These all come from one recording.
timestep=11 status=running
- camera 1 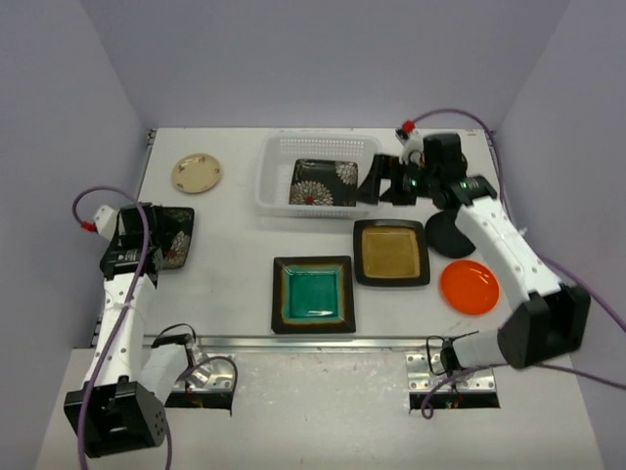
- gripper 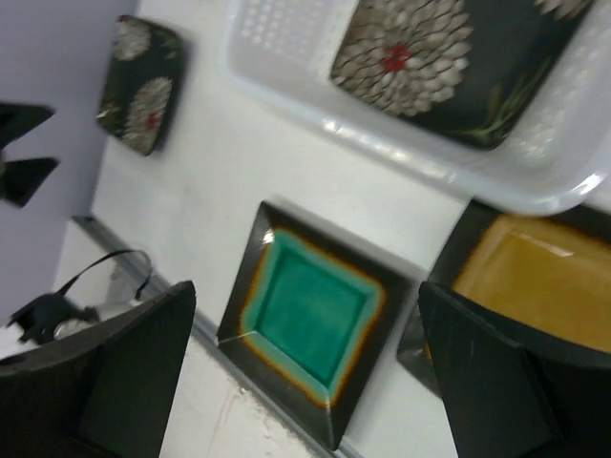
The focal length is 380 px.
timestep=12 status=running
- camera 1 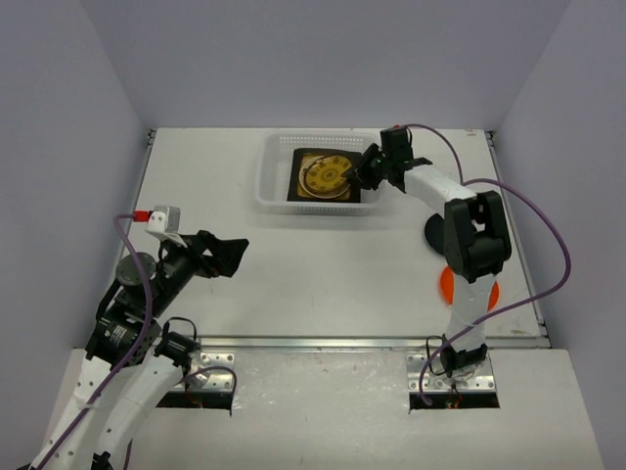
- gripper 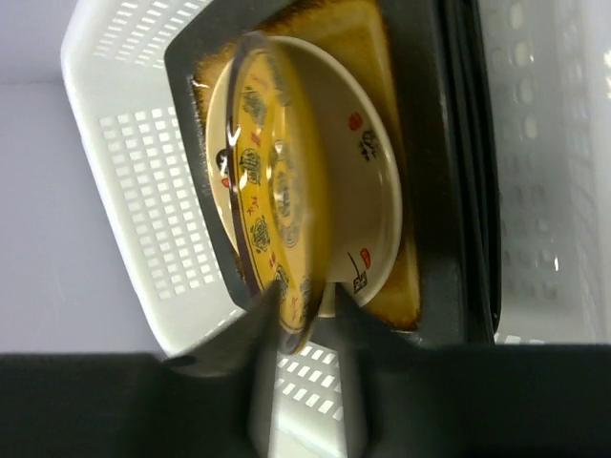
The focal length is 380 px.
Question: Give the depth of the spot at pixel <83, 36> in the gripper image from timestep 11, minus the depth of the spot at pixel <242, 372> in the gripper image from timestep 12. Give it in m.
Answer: 0.549m.

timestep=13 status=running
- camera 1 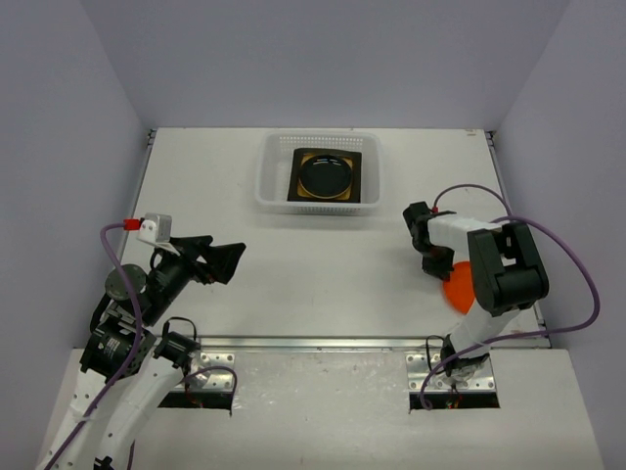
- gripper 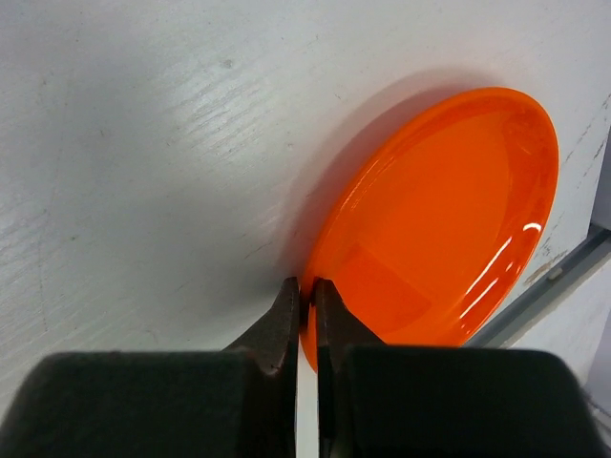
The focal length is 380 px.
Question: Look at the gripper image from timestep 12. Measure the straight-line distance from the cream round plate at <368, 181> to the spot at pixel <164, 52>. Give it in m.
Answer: 0.197m.

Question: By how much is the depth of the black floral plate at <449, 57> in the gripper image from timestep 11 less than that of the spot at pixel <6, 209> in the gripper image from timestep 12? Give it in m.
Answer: 0.238m.

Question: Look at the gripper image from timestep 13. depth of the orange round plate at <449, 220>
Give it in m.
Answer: 0.181m.

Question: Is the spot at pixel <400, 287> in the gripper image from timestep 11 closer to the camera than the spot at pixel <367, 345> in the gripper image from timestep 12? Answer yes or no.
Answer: No.

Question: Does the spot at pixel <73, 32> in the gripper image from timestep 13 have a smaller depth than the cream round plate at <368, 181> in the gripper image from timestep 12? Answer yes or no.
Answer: Yes.

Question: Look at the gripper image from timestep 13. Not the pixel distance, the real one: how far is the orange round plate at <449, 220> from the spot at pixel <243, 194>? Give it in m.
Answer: 0.106m.

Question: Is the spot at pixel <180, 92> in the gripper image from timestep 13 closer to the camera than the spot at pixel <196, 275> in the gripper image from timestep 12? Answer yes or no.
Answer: Yes.

